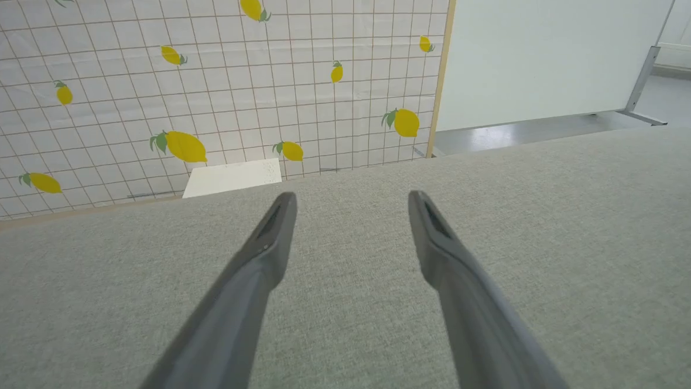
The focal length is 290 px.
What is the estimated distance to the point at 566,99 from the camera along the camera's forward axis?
3.906ft

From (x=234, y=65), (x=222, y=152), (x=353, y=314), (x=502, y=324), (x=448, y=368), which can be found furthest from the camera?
(x=222, y=152)

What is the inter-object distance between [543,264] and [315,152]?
0.672 meters

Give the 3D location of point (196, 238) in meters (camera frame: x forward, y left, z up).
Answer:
(0.214, 0.111, -0.032)

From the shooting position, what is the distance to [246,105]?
26.90 inches

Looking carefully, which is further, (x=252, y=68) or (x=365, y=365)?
(x=252, y=68)

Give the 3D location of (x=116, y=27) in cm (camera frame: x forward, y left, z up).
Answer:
(53.0, 45.2, 33.0)

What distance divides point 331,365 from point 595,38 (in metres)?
1.506

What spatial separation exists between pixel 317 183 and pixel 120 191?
2.303 ft

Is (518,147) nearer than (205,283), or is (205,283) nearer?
(205,283)

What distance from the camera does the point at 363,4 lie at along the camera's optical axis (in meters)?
0.630

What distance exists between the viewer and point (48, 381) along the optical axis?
5.09 inches

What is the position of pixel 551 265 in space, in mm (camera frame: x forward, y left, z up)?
(183, -129, -44)

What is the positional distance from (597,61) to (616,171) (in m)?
1.240

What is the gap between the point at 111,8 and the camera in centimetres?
51.0

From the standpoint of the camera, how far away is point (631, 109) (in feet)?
4.237

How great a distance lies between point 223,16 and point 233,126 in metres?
0.241

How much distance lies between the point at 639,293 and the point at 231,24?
719mm

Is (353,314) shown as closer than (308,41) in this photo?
Yes

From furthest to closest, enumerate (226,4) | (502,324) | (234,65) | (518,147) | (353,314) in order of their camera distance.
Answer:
(234,65)
(226,4)
(518,147)
(353,314)
(502,324)

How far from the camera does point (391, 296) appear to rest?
166mm

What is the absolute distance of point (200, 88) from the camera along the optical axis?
0.635 meters

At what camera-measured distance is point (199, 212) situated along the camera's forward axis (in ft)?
0.808
